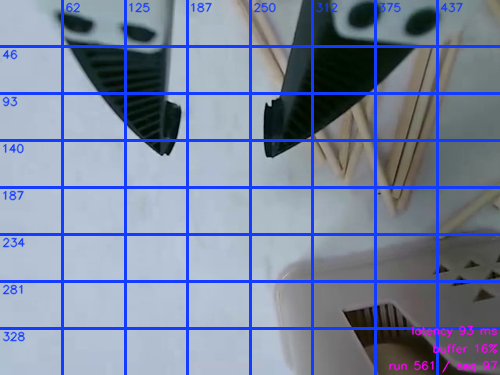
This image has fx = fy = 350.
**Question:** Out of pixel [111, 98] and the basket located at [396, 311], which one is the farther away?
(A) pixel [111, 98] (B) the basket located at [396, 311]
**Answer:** (B) the basket located at [396, 311]

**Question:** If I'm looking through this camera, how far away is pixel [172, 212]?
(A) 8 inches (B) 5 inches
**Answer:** (A) 8 inches

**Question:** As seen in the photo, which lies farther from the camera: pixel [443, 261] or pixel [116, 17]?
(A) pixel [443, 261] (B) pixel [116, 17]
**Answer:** (A) pixel [443, 261]

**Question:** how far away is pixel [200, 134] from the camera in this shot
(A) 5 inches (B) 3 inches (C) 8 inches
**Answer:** (C) 8 inches

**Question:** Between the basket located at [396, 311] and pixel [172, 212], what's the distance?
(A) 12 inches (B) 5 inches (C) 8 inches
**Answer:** (B) 5 inches

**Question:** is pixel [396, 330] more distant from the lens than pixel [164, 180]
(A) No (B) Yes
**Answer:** (A) No

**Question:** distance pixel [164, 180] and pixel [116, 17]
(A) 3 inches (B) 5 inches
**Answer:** (B) 5 inches

